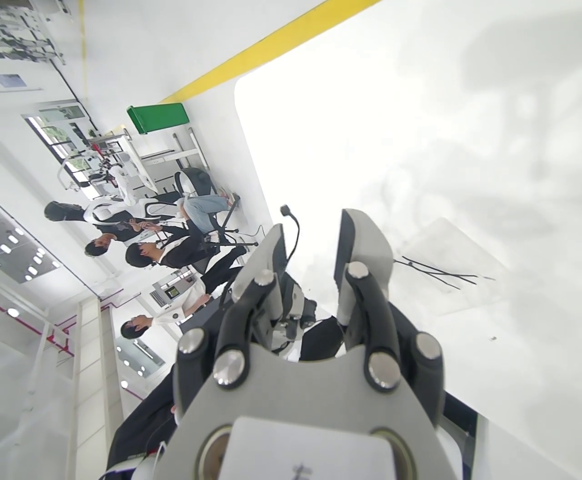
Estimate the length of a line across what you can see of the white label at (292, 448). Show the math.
True span: about 3.6 cm
Edge pixels: (226, 448), (392, 448)
Apparent span = 392 - 226 = 166 px
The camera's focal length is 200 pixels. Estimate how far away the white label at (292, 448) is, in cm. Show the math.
Distance from the camera = focal length * true span / apparent span = 200 * 3.6 / 166 = 4.3 cm
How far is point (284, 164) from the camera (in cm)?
39.8
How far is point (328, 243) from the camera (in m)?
0.423
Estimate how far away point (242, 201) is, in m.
2.290
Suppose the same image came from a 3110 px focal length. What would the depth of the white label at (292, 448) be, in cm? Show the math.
Distance from the camera = focal length * true span / apparent span = 3110 * 3.6 / 166 = 67.4 cm
